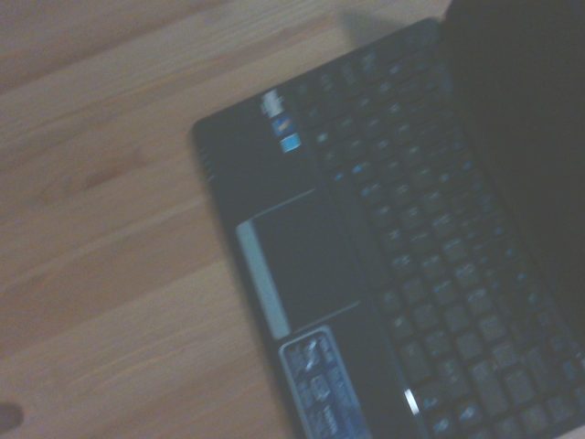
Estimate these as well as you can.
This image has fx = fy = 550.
### Am I right that the surface at (170, 95) is closer to the camera than the surface at (91, 410), or not? Return a boolean.
False

### is the surface at (249, 315) further away than 20 cm from cam
Return a boolean.
True

### I'm wondering how far the surface at (91, 410) is from the surface at (170, 95). Answer in cm.
24.1 cm.

### Between the surface at (240, 170) and the surface at (194, 157), what's the distance in cm?
4.2 cm.

### How far away from the viewer does the surface at (240, 170) sit in cm?
41.0 cm.

